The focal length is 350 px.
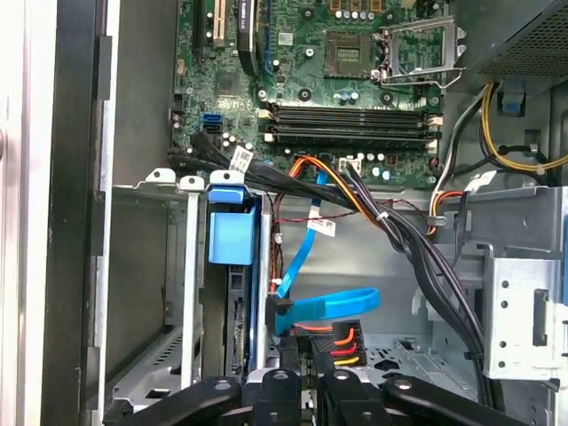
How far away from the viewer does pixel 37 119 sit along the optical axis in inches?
13.53

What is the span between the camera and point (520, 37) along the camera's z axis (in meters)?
0.23

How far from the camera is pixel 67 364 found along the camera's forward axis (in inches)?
6.48

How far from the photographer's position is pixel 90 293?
0.17m

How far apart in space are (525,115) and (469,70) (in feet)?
0.29

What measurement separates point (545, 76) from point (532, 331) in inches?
9.06

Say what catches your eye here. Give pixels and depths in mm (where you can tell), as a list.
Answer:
- black cable plug (333, 339)
- disk (234, 238): 180 mm
- blue flat cable (329, 307)

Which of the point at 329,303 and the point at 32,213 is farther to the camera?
the point at 32,213

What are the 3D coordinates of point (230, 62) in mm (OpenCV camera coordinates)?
(-47, -142, 322)

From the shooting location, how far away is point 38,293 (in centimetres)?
34.3

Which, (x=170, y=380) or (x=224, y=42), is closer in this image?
(x=170, y=380)

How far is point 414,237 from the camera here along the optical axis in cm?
25.0

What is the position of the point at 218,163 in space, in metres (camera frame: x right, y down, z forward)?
(-0.047, -0.040, 0.264)

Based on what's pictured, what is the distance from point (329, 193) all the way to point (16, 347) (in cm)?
34.1

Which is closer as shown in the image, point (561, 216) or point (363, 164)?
point (561, 216)

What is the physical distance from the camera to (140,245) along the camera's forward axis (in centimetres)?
26.7

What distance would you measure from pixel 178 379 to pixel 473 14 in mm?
347

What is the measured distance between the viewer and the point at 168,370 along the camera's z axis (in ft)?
0.72
